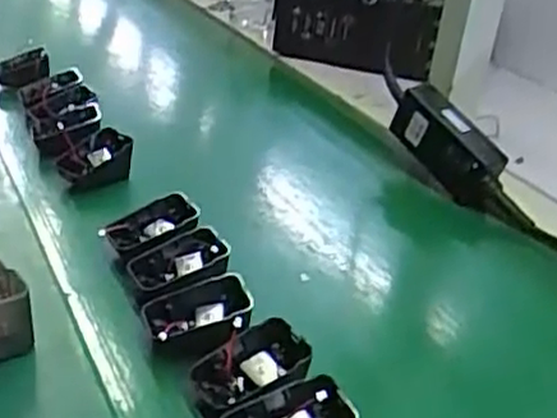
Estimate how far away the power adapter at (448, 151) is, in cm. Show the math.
Endpoints: (399, 100), (490, 192)
Actual size ≈ 11.8 cm
Apparent size = sqrt((490 - 399)^2 + (192 - 100)^2) = 129 px
Focal length ≈ 800 px
Distance from the camera = focal length * actual size / apparent size = 800 * 11.8 / 129 = 73.2 cm
